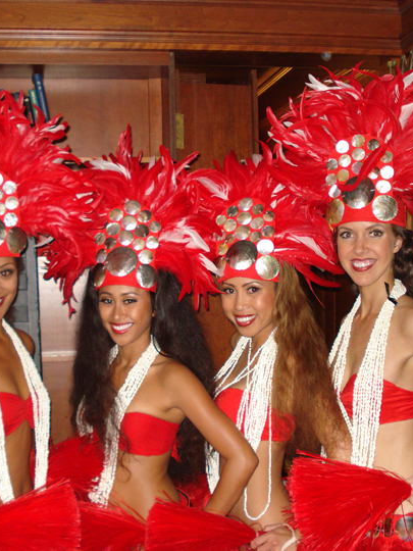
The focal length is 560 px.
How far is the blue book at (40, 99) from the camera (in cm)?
285.2
